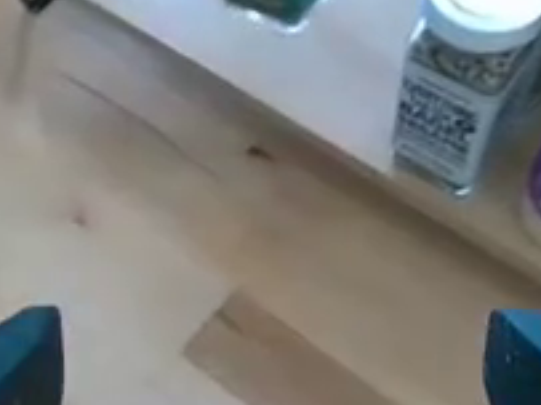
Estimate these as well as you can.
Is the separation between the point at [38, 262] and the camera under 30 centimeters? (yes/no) No.
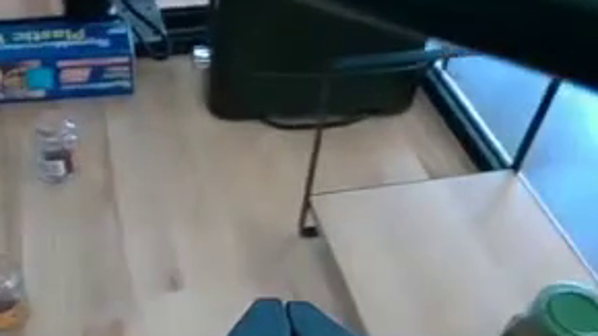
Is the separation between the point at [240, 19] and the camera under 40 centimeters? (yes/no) No.
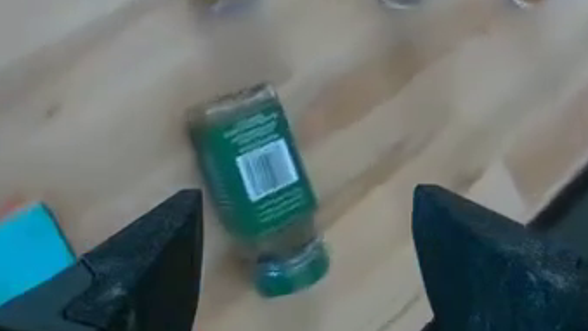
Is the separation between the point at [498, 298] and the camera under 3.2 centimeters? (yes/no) No.
